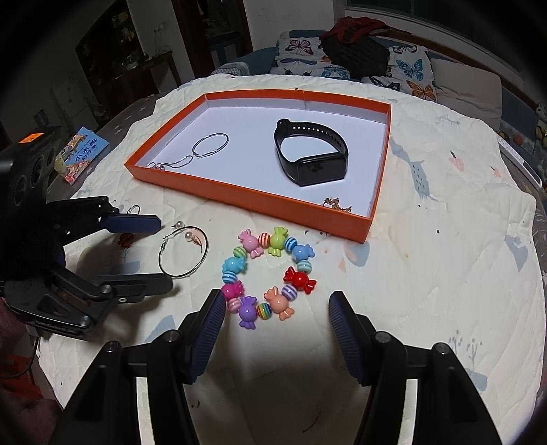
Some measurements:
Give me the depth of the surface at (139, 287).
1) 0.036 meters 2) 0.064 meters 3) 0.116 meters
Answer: 3
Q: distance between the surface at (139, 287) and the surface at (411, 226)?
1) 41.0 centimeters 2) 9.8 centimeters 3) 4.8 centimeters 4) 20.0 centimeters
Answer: 4
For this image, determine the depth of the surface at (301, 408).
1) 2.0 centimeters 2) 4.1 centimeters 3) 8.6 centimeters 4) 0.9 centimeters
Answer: 3
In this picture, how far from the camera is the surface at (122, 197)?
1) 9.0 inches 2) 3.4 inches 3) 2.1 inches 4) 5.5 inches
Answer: 1
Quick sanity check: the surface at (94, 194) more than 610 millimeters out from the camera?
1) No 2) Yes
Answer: 1
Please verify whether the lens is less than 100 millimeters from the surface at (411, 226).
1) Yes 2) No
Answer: 2
